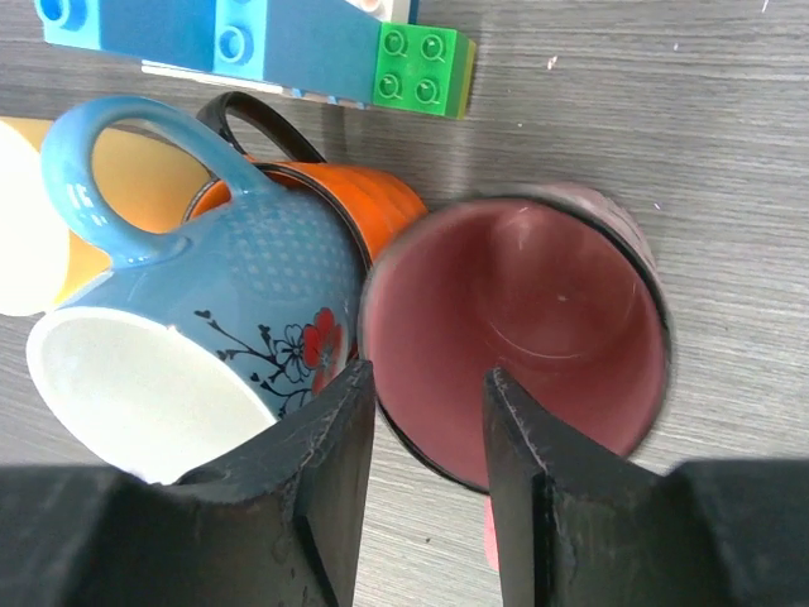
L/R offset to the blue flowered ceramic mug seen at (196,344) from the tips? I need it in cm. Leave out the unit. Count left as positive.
5.4
